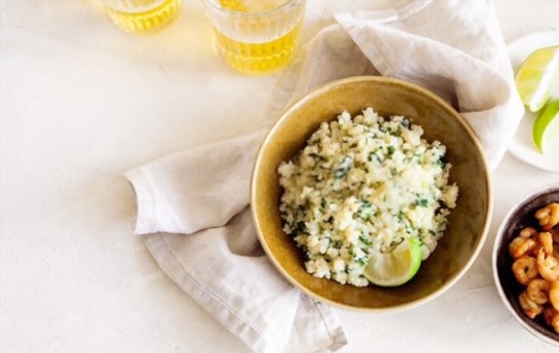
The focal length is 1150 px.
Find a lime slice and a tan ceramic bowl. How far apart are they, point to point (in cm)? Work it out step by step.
Lime slice: pixel (394, 264), depth ≈ 88.7 cm
Tan ceramic bowl: pixel (433, 128), depth ≈ 92.1 cm
Difference across the image ≈ 11.1 cm
Depth difference = 92.1 - 88.7 = 3.4 cm
Total distance = sqrt(difference across the image^2 + depth difference^2) = sqrt(11.1^2 + 3.4^2) = 11.6 cm
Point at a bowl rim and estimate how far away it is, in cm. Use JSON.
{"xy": [430, 96], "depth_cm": 90.3}
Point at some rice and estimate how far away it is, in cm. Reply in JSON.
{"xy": [363, 193], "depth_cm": 87.5}
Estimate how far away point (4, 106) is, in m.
0.988
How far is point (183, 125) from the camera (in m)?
0.977
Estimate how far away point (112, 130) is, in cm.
97.8
